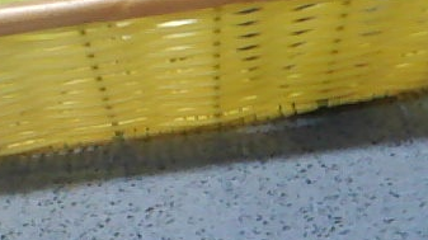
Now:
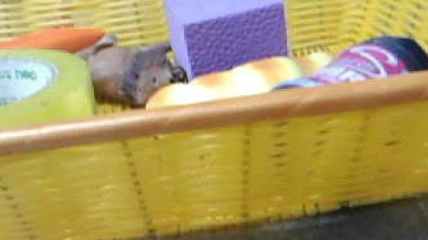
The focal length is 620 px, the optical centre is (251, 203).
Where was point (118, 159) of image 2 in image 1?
[77, 50]
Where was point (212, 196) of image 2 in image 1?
[182, 93]
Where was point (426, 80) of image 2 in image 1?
out of view
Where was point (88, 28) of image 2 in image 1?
out of view
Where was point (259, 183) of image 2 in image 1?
[231, 78]
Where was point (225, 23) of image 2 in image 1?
out of view
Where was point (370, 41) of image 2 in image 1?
out of view
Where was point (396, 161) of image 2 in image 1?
[378, 54]
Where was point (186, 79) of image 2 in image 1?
out of view
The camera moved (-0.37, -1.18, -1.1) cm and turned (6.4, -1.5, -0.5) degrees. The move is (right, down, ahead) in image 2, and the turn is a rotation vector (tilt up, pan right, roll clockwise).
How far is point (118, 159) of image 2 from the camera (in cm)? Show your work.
Same point in image 1: (77, 50)
Lens distortion: small
With the camera's turn undone = (77, 50) rotated by (-6.4, 1.5, 0.5) degrees = (99, 121)
Disparity in y = 121 − 159 = -38 px
Pixels from centre = 121 − 203 = -82 px
Depth = (focal length × move down − pixels from centre × move ahead) / disparity = (620 × (-1.18) − (-82) × (-1.1)) / (-38) = (-731.6 − 90.2) / (-38) = -821.8 / (-38) = 21.6 cm
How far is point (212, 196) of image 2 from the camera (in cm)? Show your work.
Same point in image 1: (182, 93)
Lens distortion: small
With the camera's turn undone = (182, 93) rotated by (-6.4, 1.5, 0.5) degrees = (200, 163)
Disparity in y = 163 − 196 = -33 px
Pixels from centre = 163 − 203 = -40 px
Depth = (focal length × move down − pixels from centre × move ahead) / disparity = (620 × (-1.18) − (-40) × (-1.1)) / (-33) = (-731.6 − 44) / (-33) = -775.6 / (-33) = 23.5 cm
